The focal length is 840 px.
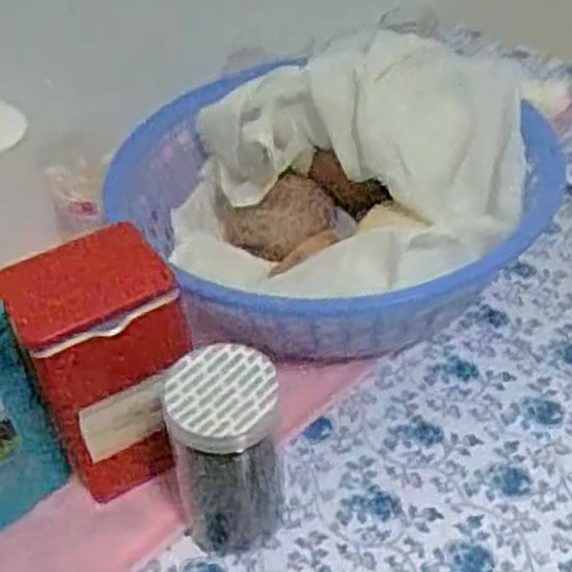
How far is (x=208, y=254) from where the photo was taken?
63.9cm

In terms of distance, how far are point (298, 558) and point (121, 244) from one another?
20.2cm

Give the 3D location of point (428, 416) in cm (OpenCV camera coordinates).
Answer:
(9.3, 8.5, 54.0)

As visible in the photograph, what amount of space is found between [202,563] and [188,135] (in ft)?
1.073

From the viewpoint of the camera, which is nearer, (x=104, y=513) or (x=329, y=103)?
(x=104, y=513)

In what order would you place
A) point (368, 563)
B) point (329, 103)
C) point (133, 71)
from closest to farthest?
point (368, 563)
point (329, 103)
point (133, 71)

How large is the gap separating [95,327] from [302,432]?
16.0 cm

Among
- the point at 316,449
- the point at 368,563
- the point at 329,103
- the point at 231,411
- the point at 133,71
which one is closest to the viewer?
the point at 231,411

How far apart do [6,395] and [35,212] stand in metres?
0.248

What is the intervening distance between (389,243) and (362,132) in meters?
0.148

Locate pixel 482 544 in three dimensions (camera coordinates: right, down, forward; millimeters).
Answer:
(112, 147, 470)

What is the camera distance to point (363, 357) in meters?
0.575

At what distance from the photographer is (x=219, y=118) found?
64.1 centimetres

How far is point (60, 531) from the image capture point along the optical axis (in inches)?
19.97

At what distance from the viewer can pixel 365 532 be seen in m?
0.482

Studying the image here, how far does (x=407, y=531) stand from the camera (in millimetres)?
480

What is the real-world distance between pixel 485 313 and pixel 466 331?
0.079ft

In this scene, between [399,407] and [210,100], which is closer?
[399,407]

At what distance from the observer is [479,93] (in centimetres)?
64.0

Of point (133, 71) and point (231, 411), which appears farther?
point (133, 71)

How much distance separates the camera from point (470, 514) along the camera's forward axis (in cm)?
48.4

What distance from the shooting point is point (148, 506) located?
51.2 centimetres

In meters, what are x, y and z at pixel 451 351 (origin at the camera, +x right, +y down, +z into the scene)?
(0.116, 0.046, 0.582)
